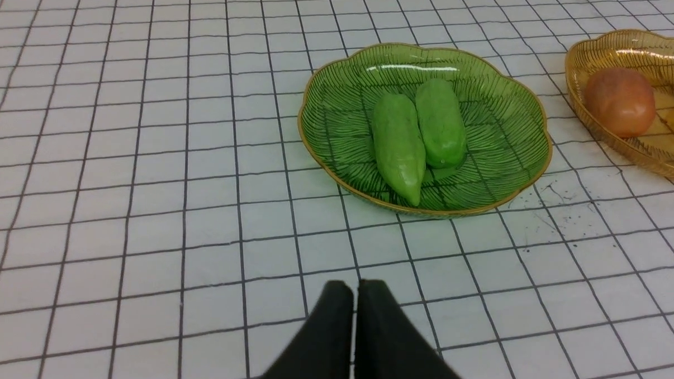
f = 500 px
farther-by the point at <220, 49> vs the point at <1, 199>: 16 centimetres
est. distance the point at <232, 15> to the point at <371, 264>: 41 centimetres
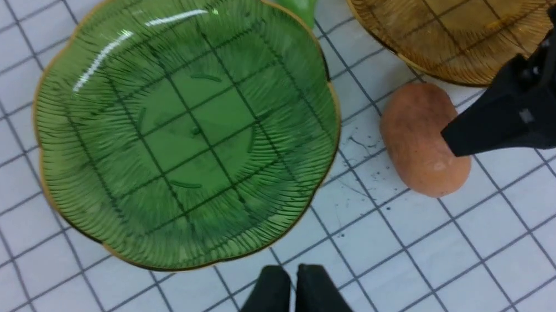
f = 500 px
est. distance the point at <333, 115> to the point at <124, 125>: 18 centimetres
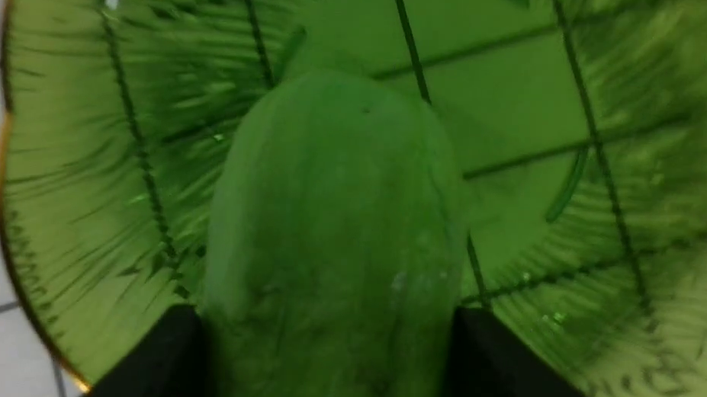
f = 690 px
est. distance the point at <187, 65> to the point at <216, 63>: 1 centimetre
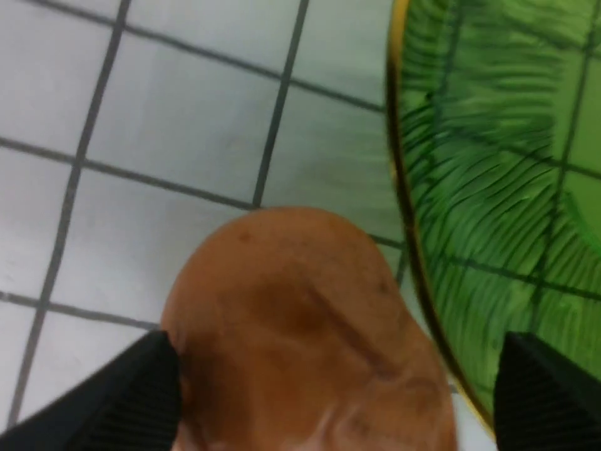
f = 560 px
est. distance the point at <545, 293> to the point at <304, 288>: 10 centimetres
